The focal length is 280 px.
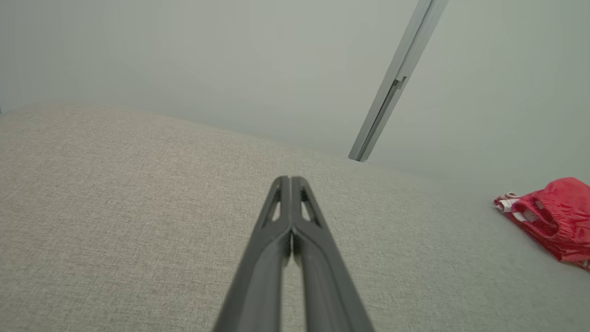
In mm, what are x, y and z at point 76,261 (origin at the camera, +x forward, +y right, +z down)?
(192, -153, 67)

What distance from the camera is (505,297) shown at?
0.929 feet

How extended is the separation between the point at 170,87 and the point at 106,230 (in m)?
0.560

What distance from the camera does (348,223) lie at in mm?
311

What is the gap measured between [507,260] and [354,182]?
21.9 cm

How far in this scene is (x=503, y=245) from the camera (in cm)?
37.3

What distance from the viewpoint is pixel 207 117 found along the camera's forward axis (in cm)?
74.2

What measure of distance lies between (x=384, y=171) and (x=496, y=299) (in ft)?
0.851

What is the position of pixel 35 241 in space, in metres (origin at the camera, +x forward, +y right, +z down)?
(0.196, -0.187, 0.055)

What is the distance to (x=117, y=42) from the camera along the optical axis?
2.075 feet

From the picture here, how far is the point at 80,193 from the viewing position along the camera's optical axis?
0.805 ft

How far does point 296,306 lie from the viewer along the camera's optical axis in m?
0.210

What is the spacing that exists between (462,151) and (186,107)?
827mm

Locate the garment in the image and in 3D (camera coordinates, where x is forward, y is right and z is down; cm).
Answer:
[575,226], at (37.2, 40.1, 8.6)

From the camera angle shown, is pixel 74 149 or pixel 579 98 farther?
pixel 579 98

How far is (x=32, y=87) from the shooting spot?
0.673 m

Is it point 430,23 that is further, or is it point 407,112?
point 407,112
